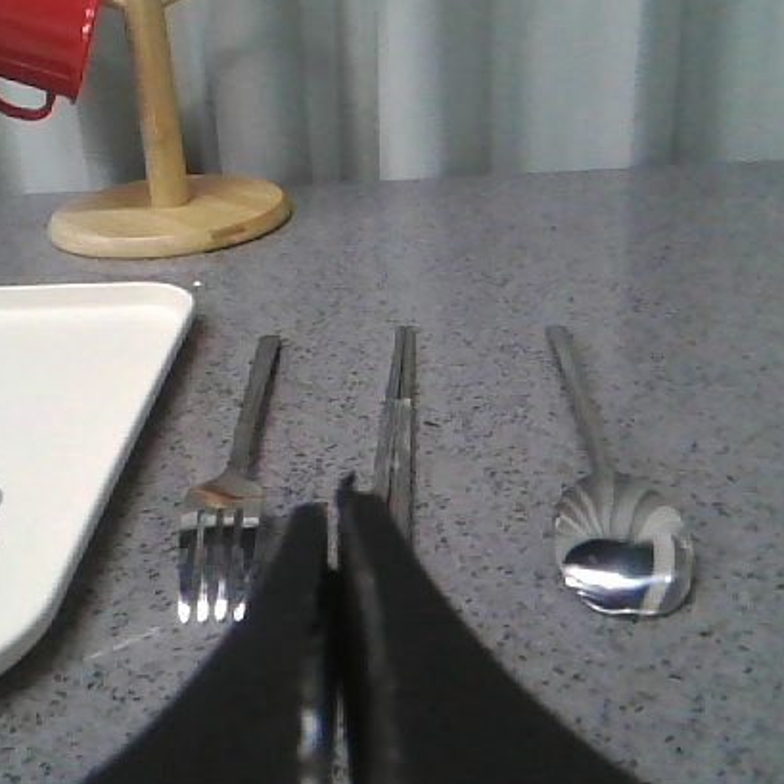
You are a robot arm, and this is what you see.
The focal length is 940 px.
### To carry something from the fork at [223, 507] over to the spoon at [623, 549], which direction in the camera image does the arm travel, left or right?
right

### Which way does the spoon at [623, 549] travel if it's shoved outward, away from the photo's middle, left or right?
right

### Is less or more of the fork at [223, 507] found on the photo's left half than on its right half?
more

